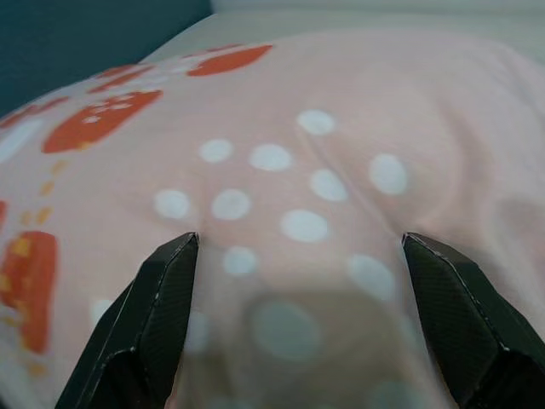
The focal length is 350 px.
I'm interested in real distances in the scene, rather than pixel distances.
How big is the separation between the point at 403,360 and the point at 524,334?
27mm

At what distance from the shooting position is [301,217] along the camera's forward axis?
10.2cm

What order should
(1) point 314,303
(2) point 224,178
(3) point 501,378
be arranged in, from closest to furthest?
(3) point 501,378 → (1) point 314,303 → (2) point 224,178

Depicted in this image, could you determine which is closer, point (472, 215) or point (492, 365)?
point (492, 365)

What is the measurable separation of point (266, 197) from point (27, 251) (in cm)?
9.1

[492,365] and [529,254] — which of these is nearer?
[492,365]

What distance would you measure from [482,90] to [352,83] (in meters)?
0.046

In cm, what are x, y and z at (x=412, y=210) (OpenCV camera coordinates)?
(4.3, 0.3, 10.6)

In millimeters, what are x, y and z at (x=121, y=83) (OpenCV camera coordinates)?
(-97, -74, 219)

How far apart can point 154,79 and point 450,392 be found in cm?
19.5

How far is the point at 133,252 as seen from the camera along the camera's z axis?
113 millimetres

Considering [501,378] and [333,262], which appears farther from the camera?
[333,262]

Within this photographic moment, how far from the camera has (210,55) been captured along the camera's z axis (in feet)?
0.676

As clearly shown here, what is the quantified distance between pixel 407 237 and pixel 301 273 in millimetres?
36

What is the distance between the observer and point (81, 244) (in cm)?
11.6

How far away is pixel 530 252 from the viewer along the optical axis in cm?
9.7

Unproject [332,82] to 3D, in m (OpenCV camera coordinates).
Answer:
(0.023, -0.046, 0.133)

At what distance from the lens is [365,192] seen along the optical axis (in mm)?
107

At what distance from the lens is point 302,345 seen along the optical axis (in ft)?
0.283

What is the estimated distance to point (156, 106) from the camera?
0.530 ft

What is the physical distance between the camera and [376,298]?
0.090m

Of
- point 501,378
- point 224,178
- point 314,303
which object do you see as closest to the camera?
point 501,378
